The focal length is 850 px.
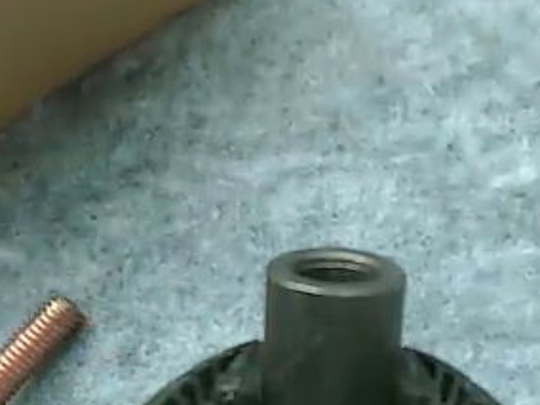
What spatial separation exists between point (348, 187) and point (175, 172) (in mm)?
42

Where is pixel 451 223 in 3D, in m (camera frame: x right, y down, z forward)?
(0.037, 0.004, 0.174)

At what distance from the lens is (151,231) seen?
0.658 feet

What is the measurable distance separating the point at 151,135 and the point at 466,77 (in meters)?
0.07

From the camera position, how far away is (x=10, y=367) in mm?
195

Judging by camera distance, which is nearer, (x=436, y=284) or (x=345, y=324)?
(x=345, y=324)

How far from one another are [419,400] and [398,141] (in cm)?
8.2

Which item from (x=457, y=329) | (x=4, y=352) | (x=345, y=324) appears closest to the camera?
(x=345, y=324)

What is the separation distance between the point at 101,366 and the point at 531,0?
0.406 feet

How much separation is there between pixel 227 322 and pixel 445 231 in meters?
0.05

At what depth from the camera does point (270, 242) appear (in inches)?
7.42

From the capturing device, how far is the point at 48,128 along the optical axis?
216 millimetres

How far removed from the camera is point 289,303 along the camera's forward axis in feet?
0.36

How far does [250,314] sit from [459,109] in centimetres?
6.3

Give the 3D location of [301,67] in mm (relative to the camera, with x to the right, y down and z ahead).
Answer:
(7, -30, 194)

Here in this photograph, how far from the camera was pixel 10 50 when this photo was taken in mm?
192

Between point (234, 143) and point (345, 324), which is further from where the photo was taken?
point (234, 143)

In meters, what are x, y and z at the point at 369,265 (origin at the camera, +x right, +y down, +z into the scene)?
(0.013, 0.008, 0.115)

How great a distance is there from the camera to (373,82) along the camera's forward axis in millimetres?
187

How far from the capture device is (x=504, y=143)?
0.568 feet

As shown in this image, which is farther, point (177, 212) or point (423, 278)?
point (177, 212)

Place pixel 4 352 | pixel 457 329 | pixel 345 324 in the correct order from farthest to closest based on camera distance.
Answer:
pixel 4 352, pixel 457 329, pixel 345 324

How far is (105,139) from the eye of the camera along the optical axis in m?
0.21
